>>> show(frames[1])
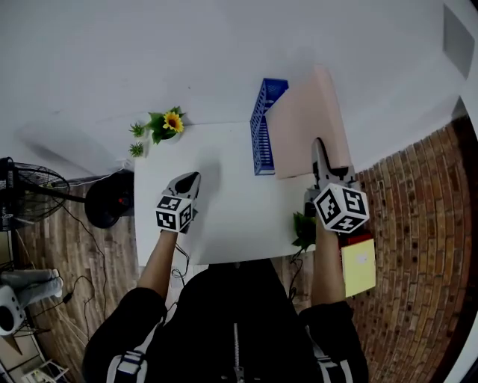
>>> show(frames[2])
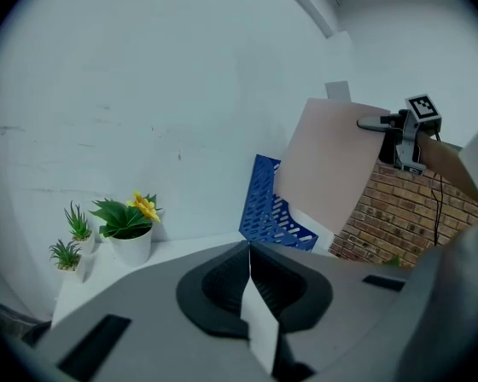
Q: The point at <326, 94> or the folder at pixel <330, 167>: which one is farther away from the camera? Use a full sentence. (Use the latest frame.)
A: Between the folder at pixel <330, 167> and the point at <326, 94>, the one that lies farther from the camera is the point at <326, 94>.
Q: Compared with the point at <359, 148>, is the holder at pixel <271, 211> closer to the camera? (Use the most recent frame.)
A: no
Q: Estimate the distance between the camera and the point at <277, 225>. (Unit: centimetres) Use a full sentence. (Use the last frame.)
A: Relative to the camera, the point at <277, 225> sits at a depth of 34.5 centimetres.
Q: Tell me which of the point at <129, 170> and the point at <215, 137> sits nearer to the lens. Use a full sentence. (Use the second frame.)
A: Depth-wise, of the point at <129, 170> and the point at <215, 137>, the nearer is the point at <129, 170>.
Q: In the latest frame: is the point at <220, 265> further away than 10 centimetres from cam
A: no
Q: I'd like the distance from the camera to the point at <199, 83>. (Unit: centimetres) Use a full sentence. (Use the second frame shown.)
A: Along the camera's viewing axis, the point at <199, 83> is 26.6 centimetres out.
